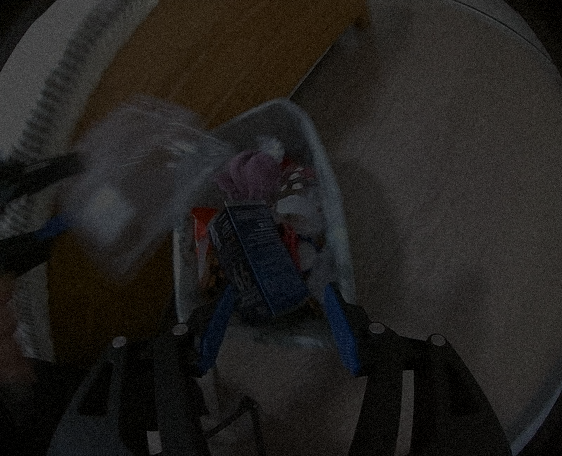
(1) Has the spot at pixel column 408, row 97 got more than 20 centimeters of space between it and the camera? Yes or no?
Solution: Yes
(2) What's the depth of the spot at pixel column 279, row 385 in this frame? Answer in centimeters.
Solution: 38.4 centimeters
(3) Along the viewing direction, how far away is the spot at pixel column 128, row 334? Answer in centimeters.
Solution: 40.0 centimeters
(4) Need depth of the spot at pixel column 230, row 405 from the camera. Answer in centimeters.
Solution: 42.6 centimeters
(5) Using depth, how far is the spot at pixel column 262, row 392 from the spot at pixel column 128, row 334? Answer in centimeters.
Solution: 36.2 centimeters
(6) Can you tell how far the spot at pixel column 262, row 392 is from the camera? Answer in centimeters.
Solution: 39.8 centimeters
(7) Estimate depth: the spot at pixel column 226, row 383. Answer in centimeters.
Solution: 44.2 centimeters
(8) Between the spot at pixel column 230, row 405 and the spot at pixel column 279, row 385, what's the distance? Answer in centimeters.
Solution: 18.8 centimeters
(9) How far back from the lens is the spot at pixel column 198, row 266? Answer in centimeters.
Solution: 28.9 centimeters
